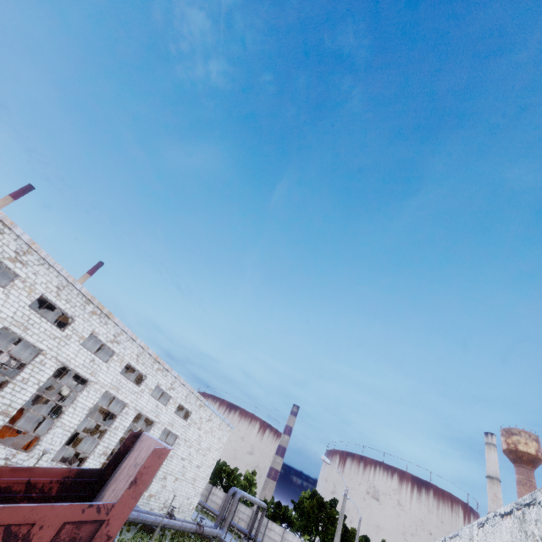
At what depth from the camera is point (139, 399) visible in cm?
2473

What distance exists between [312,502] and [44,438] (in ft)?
140

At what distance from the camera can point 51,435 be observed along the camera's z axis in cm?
1875

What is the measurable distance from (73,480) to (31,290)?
1448cm

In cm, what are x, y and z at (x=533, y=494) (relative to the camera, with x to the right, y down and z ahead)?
(493, 419, 509)

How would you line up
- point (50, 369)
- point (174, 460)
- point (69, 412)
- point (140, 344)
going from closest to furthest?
point (50, 369)
point (69, 412)
point (140, 344)
point (174, 460)

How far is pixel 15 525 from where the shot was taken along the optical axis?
460 centimetres

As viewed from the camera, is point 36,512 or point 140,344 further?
point 140,344

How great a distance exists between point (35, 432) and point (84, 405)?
15.0 feet

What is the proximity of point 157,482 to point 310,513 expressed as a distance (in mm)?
32943

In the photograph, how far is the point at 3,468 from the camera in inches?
262

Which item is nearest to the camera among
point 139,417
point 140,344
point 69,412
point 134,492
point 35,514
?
point 35,514

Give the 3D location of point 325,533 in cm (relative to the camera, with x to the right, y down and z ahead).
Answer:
(837, 4017, 4153)

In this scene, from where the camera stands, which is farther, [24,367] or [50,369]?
[50,369]

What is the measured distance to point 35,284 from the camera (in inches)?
675

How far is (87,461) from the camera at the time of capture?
2114 centimetres

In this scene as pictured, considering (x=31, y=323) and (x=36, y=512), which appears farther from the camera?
(x=31, y=323)

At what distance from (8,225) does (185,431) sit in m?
26.0

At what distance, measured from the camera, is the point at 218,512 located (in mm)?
44062

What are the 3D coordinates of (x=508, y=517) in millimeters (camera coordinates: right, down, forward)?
(5304, 5493, 6051)

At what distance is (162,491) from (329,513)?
2864cm

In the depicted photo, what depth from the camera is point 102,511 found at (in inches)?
206

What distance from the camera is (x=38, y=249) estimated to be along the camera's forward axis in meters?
16.9
